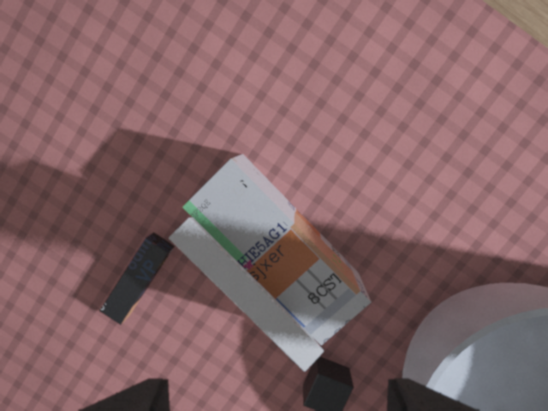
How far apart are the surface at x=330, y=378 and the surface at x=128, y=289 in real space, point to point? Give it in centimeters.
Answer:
17
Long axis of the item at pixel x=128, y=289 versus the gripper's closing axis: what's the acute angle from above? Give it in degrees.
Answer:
56
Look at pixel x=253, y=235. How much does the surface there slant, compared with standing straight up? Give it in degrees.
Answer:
90
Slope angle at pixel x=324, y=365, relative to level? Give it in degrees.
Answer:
90
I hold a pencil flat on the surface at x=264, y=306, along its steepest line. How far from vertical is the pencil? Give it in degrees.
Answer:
74
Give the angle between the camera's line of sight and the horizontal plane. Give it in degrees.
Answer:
80
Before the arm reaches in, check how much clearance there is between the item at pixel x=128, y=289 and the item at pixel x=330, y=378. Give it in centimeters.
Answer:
14
